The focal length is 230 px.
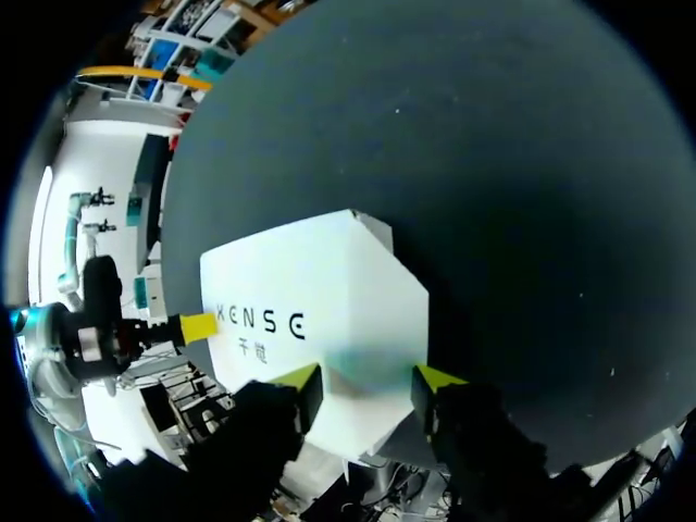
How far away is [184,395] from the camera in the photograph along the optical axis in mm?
1541

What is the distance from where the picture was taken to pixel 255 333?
15.1cm

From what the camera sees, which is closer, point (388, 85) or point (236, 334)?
point (388, 85)

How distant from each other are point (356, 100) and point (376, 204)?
0.098 meters

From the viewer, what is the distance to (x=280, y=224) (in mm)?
190

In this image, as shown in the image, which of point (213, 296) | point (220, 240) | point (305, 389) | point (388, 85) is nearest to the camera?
point (305, 389)

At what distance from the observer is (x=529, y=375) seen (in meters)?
0.101

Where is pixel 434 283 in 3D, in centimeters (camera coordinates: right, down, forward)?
(4.2, 0.3, 12.9)

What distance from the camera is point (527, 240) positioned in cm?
10.0

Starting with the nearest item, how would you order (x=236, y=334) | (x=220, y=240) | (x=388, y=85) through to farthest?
(x=388, y=85)
(x=236, y=334)
(x=220, y=240)

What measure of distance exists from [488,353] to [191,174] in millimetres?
538

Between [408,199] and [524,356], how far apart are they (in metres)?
0.119

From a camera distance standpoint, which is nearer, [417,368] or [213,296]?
[417,368]

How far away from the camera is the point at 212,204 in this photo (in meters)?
0.266

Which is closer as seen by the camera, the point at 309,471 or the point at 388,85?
the point at 388,85

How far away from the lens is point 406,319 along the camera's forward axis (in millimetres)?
115

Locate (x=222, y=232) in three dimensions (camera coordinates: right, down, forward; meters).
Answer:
(-0.182, -0.060, 0.249)

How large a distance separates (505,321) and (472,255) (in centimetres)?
4.3

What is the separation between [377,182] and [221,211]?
8.92 inches

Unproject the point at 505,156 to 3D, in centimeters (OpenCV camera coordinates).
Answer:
(8.3, -7.2, 10.0)

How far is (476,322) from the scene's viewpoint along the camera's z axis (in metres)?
0.118

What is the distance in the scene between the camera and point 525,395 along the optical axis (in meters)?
0.102

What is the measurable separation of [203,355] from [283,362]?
1.050 feet
